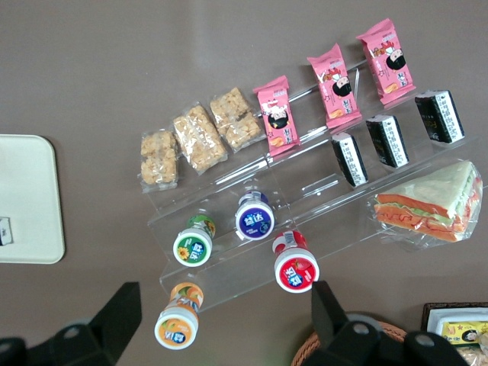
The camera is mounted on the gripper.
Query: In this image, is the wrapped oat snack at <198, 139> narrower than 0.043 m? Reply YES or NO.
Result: NO
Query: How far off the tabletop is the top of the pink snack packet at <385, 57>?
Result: It reaches 0.064 m.
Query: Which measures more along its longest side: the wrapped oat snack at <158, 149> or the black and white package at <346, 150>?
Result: That's the wrapped oat snack.
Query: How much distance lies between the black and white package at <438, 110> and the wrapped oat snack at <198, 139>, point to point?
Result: Roughly 0.373 m in a straight line.
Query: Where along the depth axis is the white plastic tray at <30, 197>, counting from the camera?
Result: 0.586 m, roughly.
